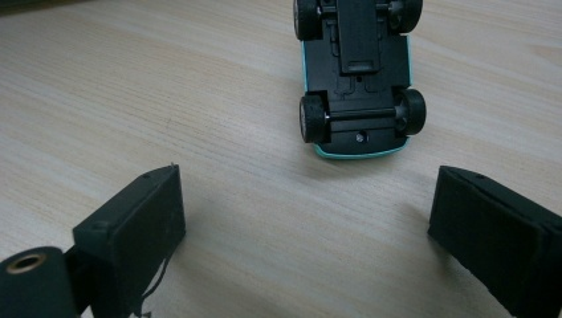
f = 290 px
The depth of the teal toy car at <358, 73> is 10.0 centimeters.
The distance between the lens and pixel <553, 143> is 11.5 centimeters.
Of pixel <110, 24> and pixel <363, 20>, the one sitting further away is pixel <110, 24>.
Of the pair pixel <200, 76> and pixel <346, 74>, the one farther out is pixel <200, 76>.
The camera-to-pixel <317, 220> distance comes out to 10.1 centimeters.
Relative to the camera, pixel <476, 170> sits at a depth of 11.0 centimeters.
